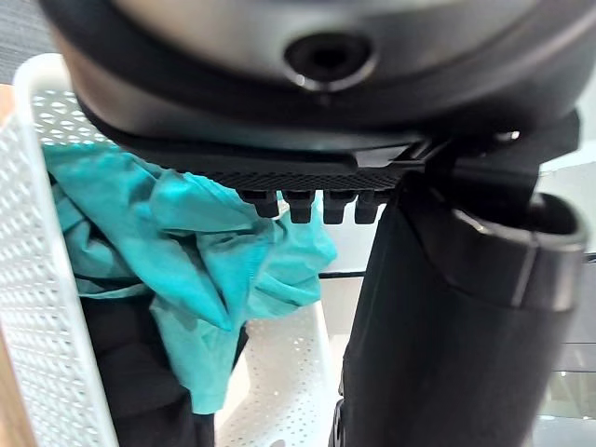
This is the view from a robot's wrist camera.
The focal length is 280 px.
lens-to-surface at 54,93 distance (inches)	5.3
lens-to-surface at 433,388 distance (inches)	1.9
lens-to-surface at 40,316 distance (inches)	5.3
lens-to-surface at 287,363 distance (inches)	15.4
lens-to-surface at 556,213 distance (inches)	1.9
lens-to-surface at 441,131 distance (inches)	1.9
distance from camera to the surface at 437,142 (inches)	2.0
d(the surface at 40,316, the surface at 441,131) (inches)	7.4
